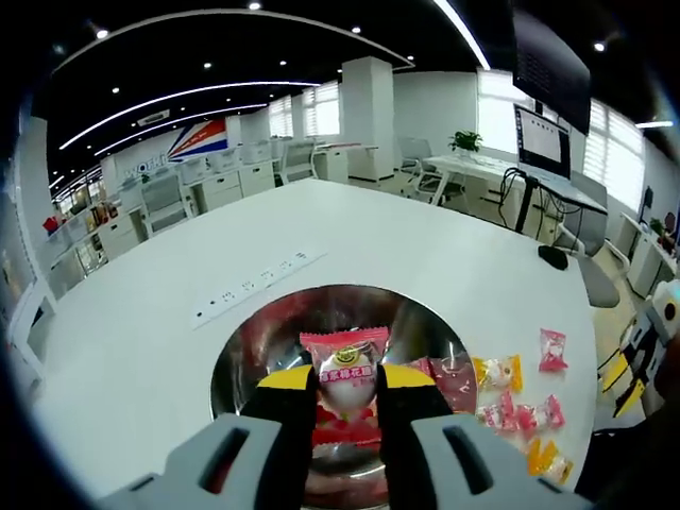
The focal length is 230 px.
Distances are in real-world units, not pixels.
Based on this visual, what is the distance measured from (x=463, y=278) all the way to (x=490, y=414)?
0.843 ft

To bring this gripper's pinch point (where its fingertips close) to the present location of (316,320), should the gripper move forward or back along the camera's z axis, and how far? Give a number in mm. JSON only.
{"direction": "forward", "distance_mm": 87}

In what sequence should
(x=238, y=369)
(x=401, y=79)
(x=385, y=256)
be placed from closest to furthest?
1. (x=238, y=369)
2. (x=385, y=256)
3. (x=401, y=79)

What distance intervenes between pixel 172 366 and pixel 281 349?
19.8 centimetres

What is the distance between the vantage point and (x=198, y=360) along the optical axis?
23.2 cm

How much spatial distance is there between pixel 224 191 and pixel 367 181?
2.638 meters

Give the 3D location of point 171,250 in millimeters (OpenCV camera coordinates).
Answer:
(-508, -25, 505)

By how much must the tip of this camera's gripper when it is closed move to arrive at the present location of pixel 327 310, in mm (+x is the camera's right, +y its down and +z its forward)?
(-16, 1, 94)

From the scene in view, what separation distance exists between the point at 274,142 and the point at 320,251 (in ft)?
7.367

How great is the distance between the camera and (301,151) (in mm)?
2350

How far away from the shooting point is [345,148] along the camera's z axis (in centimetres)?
288.3

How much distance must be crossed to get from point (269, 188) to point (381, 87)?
293.3 cm

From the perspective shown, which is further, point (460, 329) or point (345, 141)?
point (345, 141)

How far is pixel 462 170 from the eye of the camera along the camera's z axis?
5.601 feet

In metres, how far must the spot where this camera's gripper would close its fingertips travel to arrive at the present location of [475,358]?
0.200

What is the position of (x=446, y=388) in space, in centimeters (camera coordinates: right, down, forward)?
(7.8, 10.1, 14.1)

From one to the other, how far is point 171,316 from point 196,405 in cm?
19.3

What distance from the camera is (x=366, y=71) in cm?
294.5

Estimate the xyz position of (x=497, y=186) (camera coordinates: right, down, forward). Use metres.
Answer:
(2.742, -1.314, 3.244)

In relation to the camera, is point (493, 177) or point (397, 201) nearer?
point (397, 201)

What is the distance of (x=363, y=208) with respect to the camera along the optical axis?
2.201 feet

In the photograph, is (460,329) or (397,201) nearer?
(460,329)

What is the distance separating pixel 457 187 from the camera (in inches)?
82.56

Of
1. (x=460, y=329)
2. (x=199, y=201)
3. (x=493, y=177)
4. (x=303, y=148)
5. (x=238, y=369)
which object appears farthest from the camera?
(x=303, y=148)

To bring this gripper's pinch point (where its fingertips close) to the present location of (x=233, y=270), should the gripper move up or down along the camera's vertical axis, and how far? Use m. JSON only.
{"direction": "up", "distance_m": 0.027}

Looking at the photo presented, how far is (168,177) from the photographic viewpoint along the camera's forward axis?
138.3cm

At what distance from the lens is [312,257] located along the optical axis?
444 millimetres
